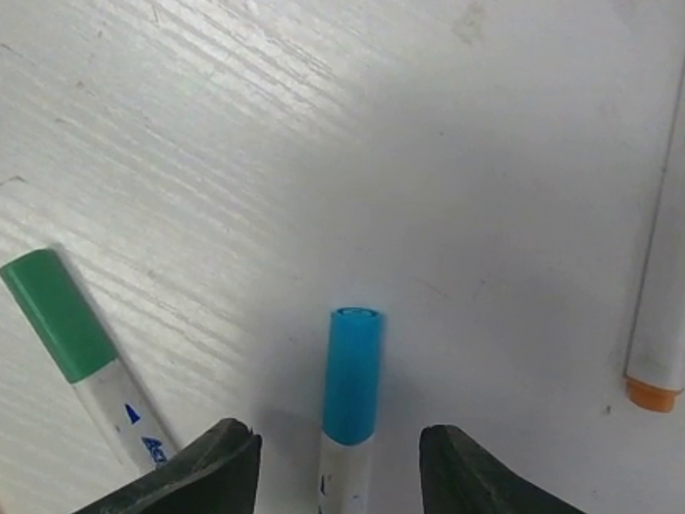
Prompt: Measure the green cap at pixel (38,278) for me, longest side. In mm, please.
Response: It comes to about 31 mm.

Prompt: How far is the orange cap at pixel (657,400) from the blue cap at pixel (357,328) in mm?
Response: Roughly 71 mm.

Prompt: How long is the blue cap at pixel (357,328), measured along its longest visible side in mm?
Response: Looks like 33 mm.

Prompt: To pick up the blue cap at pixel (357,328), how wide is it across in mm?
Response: It measures about 12 mm.

